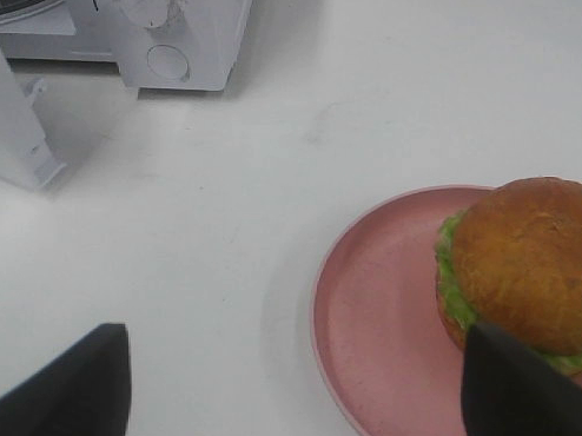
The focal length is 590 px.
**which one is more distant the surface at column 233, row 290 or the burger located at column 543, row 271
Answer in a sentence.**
The surface at column 233, row 290 is farther.

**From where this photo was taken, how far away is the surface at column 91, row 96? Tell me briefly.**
About 54.8 cm.

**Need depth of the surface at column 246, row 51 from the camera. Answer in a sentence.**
The camera is 58.0 cm from the surface at column 246, row 51.

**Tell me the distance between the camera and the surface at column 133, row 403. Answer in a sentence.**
It's about 36.5 cm away.

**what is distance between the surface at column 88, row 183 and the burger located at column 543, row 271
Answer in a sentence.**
It's about 34.7 cm.

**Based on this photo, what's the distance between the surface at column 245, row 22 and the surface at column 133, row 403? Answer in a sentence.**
It comes to 37.8 cm.

